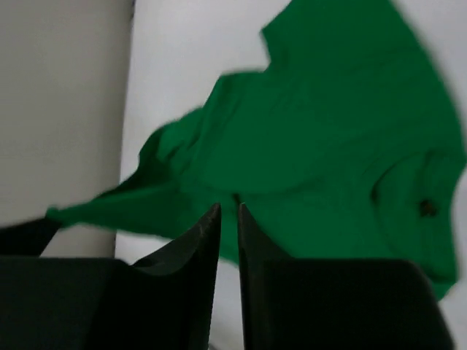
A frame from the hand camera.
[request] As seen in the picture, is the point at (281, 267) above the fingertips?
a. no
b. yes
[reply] a
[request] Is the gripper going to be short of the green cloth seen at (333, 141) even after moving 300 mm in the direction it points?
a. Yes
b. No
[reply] b
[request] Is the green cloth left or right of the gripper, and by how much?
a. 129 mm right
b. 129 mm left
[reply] a
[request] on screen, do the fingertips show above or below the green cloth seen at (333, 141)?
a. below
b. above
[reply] a
